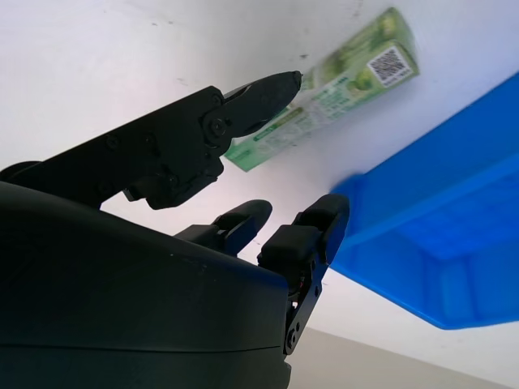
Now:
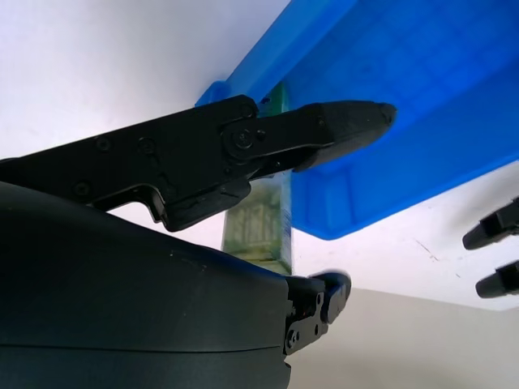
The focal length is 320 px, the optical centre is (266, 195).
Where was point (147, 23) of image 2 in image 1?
[332, 158]
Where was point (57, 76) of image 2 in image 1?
[255, 188]
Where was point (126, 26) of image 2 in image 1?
[316, 160]
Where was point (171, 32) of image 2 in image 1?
[350, 163]
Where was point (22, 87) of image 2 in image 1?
[227, 194]
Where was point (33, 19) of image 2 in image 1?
hidden
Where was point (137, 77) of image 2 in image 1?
[314, 191]
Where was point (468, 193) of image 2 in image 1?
out of view
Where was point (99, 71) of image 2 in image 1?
[286, 186]
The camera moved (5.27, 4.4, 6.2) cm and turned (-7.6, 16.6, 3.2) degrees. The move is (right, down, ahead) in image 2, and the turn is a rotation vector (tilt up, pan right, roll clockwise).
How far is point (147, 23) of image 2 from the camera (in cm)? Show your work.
Same point in image 1: (332, 158)
Lens distortion: small
With the camera's turn undone = (332, 158) rotated by (7.6, -16.6, -3.2) degrees = (235, 114)
Disparity in y = 114 - 23 = 91 px
Pixels from centre = 114 - 195 = -81 px
Depth = (focal length × move down - pixels from centre × move ahead) / disparity = (320 × 4.4 - (-81) × 6.2) / 91 = (1408 - (-502.2)) / 91 = 1910.2 / 91 = 21.0 cm
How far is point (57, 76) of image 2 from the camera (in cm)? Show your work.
Same point in image 1: (255, 188)
Lens distortion: small
With the camera's turn undone = (255, 188) rotated by (7.6, -16.6, -3.2) degrees = (156, 147)
Disparity in x = 156 - 57 = 99 px
Pixels from centre = 156 - 266 = -110 px
Depth = (focal length × move right - pixels from centre × move ahead) / disparity = (320 × 5.27 - (-110) × 6.2) / 99 = (1686.4 - (-682)) / 99 = 2368.4 / 99 = 23.9 cm
